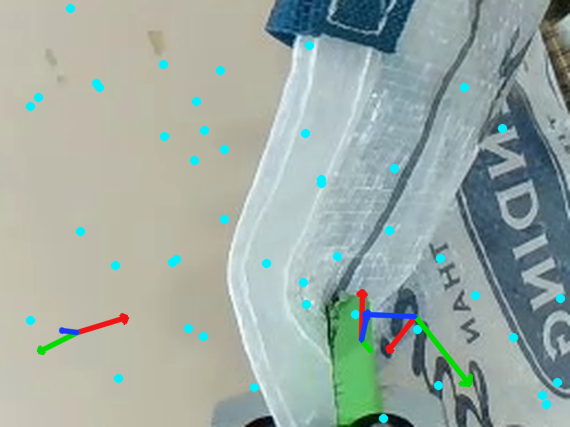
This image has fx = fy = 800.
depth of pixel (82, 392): 40 cm
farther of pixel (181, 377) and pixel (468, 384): Pixel (181, 377)
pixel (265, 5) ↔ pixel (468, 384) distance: 23 cm
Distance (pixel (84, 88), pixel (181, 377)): 15 cm
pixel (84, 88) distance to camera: 39 cm
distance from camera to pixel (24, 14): 40 cm
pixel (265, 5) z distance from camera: 37 cm
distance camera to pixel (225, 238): 38 cm
